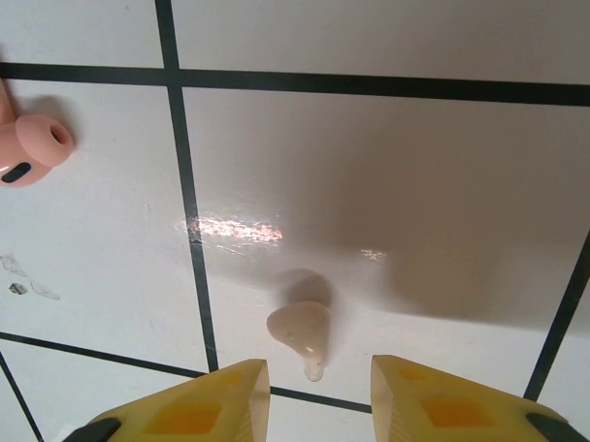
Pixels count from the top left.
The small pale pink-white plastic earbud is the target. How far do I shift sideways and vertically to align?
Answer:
Left 7.1 cm; up 5.1 cm
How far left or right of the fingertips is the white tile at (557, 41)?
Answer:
Right 4.4 cm
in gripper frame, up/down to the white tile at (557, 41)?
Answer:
Up 7.3 cm
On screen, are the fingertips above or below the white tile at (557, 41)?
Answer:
Below
